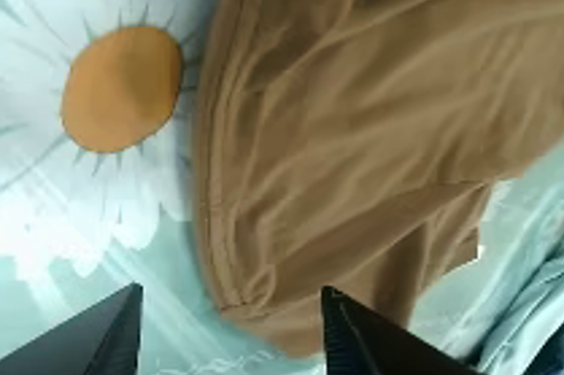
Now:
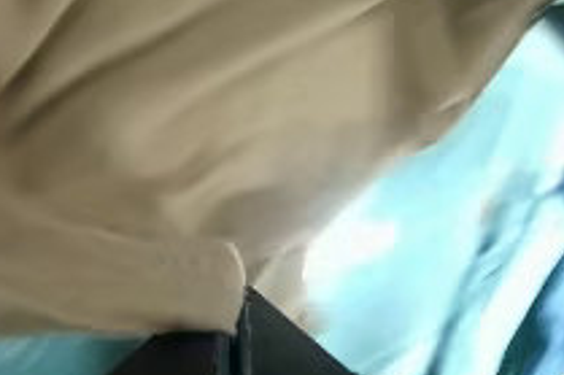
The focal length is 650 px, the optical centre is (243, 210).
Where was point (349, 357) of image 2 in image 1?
[445, 306]
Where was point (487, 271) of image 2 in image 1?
[554, 273]
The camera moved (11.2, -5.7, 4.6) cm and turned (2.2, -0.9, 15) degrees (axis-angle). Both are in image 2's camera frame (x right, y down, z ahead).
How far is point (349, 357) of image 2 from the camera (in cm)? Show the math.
Same point in image 1: (445, 306)
Lens distortion: small
Corrected for the turn = (445, 306) rotated by (-2.2, 0.9, -15) degrees = (479, 274)
Parallax in x = 479 − 349 = 130 px
Pixels from centre = 479 − 243 = 236 px
Depth = (focal length × move right − pixels from centre × move ahead) ÷ parallax = (650 × 11.2 − 236 × 4.6) ÷ 130 = (7280 − 1085.6) ÷ 130 = 6194.4 ÷ 130 = 47.6 cm
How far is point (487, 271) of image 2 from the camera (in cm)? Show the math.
Same point in image 1: (554, 273)
Lens distortion: small
Corrected for the turn = (554, 273) rotated by (-2.2, 0.9, -15) degrees = (576, 214)
Parallax in x = 576 − 487 = 89 px
Pixels from centre = 576 − 243 = 333 px
Depth = (focal length × move right − pixels from centre × move ahead) ÷ parallax = (650 × 11.2 − 333 × 4.6) ÷ 89 = (7280 − 1531.8) ÷ 89 = 5748.2 ÷ 89 = 64.6 cm
